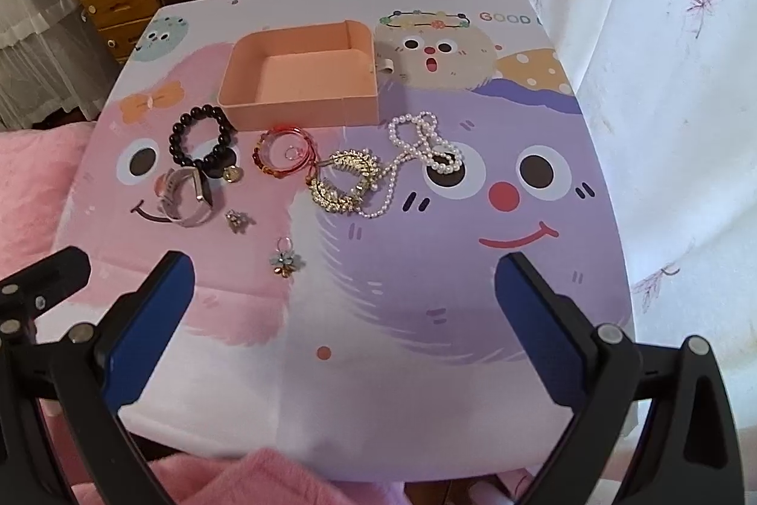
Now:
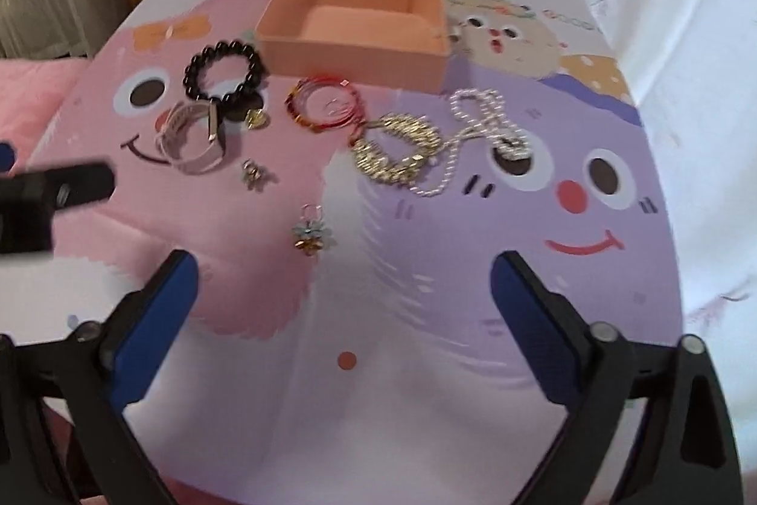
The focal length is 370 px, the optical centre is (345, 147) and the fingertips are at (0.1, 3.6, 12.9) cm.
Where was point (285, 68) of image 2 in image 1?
[248, 125]
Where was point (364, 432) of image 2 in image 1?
[343, 406]
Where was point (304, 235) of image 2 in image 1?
[279, 263]
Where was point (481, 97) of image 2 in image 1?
[415, 121]
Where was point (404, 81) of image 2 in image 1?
[347, 120]
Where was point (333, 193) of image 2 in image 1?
[298, 226]
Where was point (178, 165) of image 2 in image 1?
[178, 222]
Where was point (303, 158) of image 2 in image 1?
[273, 200]
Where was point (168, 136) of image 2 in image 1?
[166, 199]
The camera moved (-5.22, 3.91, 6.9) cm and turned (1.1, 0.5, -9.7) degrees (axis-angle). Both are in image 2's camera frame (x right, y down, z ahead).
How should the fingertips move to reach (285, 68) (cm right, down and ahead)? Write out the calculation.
Same point in image 1: (248, 125)
Lens distortion: small
With the camera's turn undone = (248, 125) rotated by (-1.1, -0.5, 9.7) degrees = (249, 116)
Disparity in y = 116 - 68 = 48 px
Pixels from centre = 116 - 147 = -31 px
Depth = (focal length × move down - pixels from centre × move ahead) / disparity = (370 × 3.91 - (-31) × 6.9) / 48 = (1446.7 - (-213.9)) / 48 = 1660.6 / 48 = 34.6 cm
Right of the camera ≈ -5.8 cm
Down from the camera ≈ -7.6 cm
From the fingertips = (right, down, depth) - fingertips = (-5.8, -7.6, 34.6) - (0.1, 3.6, 12.9) = (-5.9, -11.2, 21.7) cm
Between the fingers? no
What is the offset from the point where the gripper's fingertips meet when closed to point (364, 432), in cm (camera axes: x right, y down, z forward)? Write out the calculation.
Same point in image 1: (343, 406)
Lens distortion: too large to triangulate
Depth by eye ≈ 18.0 cm
Right of the camera ≈ 1.2 cm
Down from the camera ≈ 17.8 cm
From the fingertips = (right, down, depth) - fingertips = (1.2, 17.8, 18.0) - (0.1, 3.6, 12.9) = (1.1, 14.2, 5.1) cm
Between the fingers? no
